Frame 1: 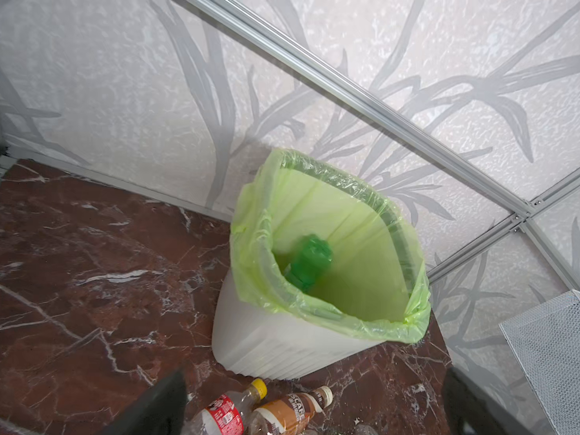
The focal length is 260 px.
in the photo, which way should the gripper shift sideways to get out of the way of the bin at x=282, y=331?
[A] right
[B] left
A
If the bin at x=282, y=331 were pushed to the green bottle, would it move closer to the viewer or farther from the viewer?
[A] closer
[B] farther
B
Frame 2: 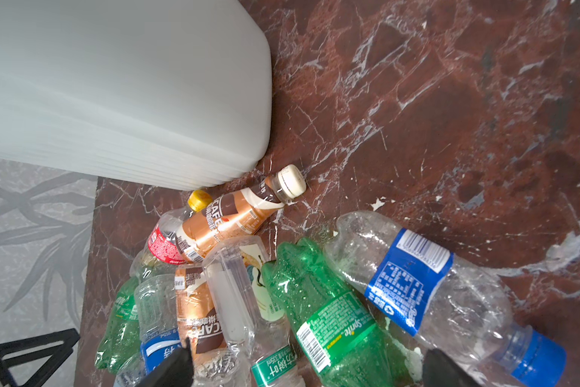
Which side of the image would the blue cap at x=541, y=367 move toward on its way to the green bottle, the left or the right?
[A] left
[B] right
A
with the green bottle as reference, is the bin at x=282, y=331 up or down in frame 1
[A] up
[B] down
B
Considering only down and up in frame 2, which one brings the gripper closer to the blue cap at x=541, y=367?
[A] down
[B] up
A
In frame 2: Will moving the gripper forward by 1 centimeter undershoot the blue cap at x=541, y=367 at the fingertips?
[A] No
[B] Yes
B
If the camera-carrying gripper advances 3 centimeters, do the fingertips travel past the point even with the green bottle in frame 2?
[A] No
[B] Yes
A
